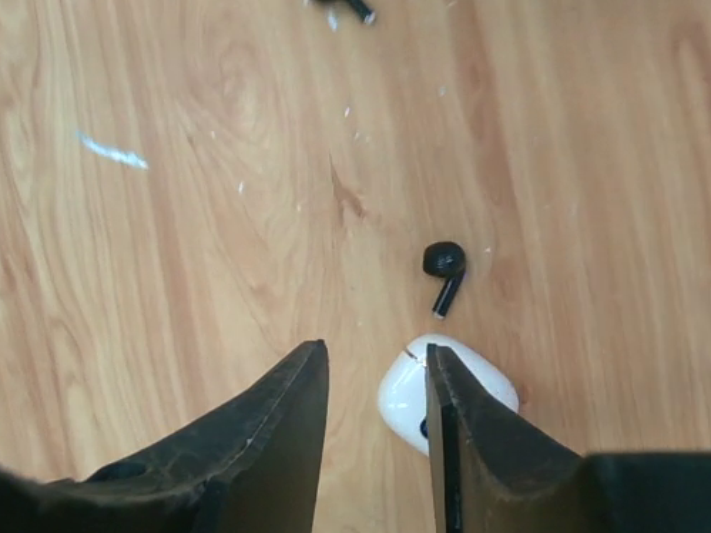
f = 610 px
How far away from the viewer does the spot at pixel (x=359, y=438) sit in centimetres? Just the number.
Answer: 26.0
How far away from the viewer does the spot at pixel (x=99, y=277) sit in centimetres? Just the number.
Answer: 26.3
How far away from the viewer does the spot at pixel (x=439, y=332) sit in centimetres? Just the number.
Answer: 25.8
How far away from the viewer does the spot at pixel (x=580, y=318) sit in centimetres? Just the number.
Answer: 25.6
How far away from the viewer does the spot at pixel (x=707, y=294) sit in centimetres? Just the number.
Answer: 25.4
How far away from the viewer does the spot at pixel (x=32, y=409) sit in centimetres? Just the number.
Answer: 26.4
